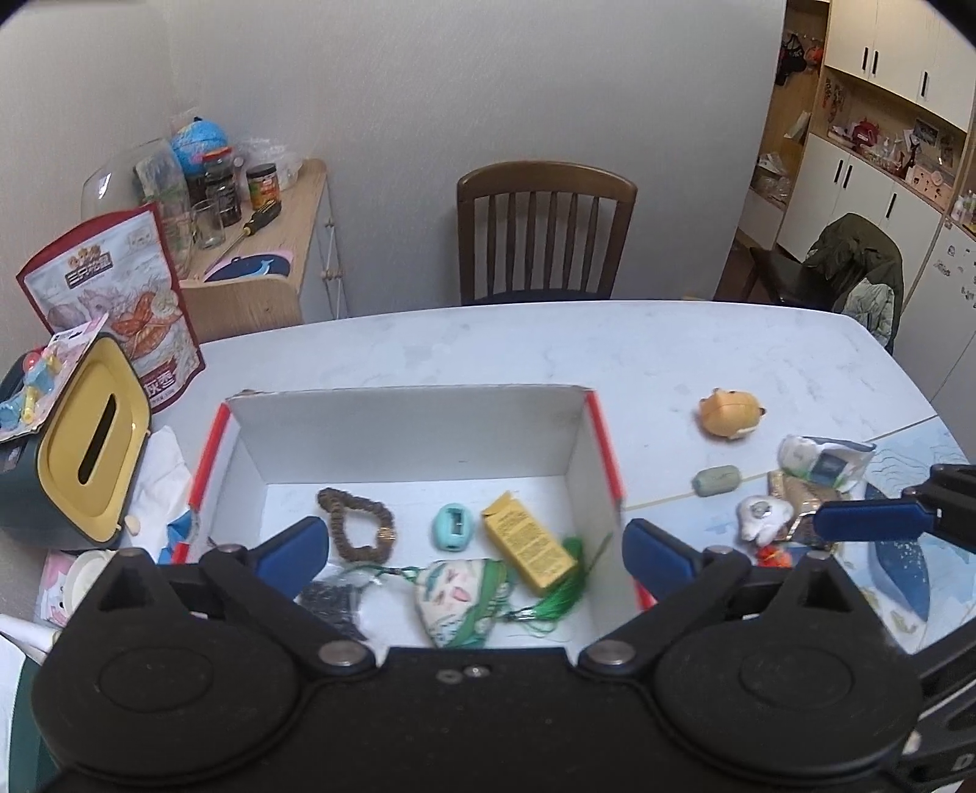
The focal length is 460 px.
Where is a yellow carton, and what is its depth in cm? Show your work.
Location: (537, 554)
Opposite edges: (506, 559), (542, 527)
Size in the image = √((542 - 506)² + (559 - 527)²) = 48 px
Real size ≈ 3.2 cm
Depth = focal length × real size / size in the image = 460 × 3.2 / 48 = 30.7 cm
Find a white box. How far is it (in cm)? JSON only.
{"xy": [415, 450], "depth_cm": 33.1}
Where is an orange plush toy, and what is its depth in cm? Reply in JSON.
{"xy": [730, 414], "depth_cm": 37.4}
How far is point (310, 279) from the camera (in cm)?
58.6
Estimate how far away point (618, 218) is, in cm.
94.0
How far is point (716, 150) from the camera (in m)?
0.963
